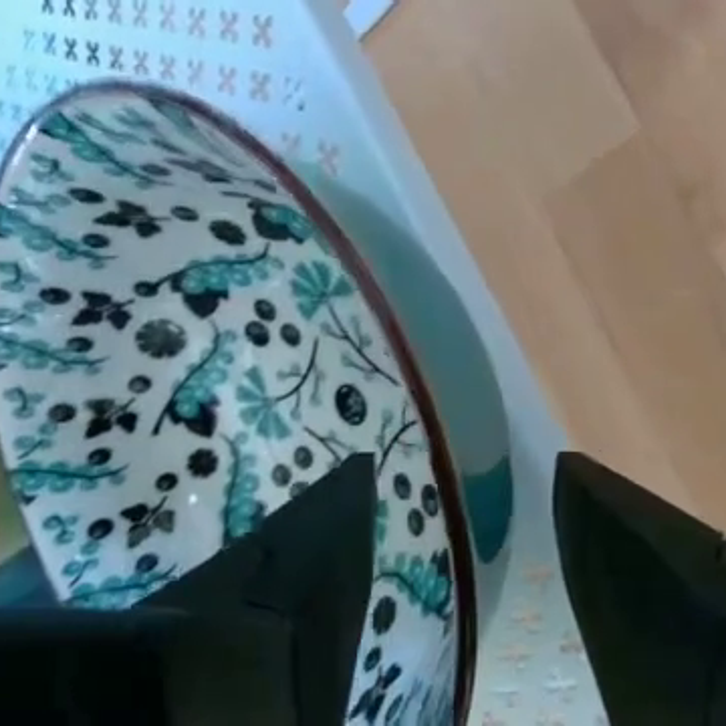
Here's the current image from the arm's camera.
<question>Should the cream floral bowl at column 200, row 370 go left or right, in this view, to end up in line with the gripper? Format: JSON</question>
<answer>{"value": "right"}</answer>
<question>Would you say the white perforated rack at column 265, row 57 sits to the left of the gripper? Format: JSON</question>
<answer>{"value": true}</answer>
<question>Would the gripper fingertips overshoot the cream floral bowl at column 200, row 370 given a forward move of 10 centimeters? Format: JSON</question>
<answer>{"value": true}</answer>
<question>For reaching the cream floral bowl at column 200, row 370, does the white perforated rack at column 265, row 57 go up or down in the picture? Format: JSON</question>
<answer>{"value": "down"}</answer>
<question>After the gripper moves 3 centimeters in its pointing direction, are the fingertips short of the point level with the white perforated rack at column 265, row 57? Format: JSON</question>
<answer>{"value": true}</answer>
